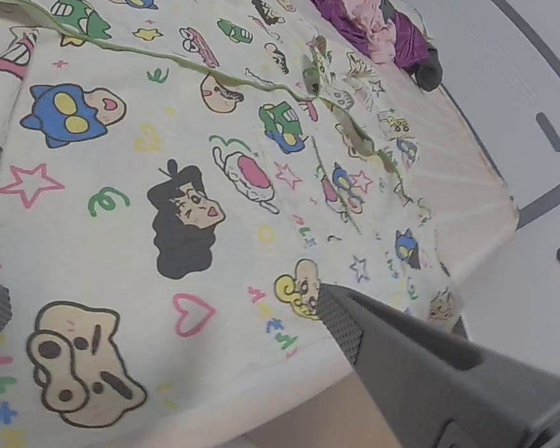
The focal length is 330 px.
Seen from the camera, the point at (265, 191) lies at a depth of 22.8 cm.
Of the point at (234, 41) and the point at (148, 368), the one in front from the camera's view is the point at (148, 368).
Looking through the camera, the point at (22, 192) is about 10.7 cm away.
The point at (85, 63) lies at roughly 15.2 cm from the camera.
The camera depth at the point at (202, 383) is 14.3 cm.
Measured from the camera, the point at (123, 283) is 13.1 cm away.
Taking depth into account, the point at (202, 383) and the point at (148, 368) are 2.8 cm apart.
A straight line from the point at (22, 192) to the point at (123, 283) would be 5.8 cm long.
